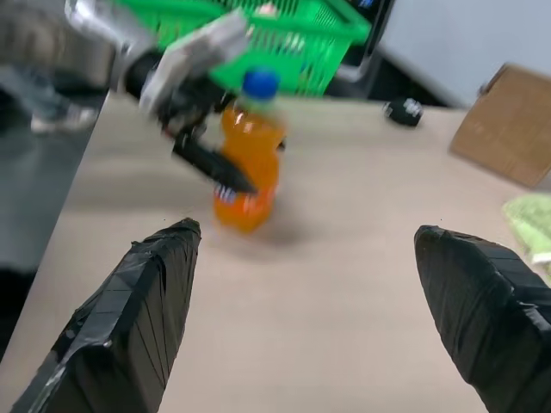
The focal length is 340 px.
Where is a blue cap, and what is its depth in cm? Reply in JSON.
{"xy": [261, 82], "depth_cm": 27.4}
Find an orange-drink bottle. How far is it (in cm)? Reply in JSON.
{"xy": [253, 126], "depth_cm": 28.3}
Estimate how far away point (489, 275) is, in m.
0.07
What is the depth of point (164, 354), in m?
0.07
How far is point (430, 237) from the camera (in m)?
0.10
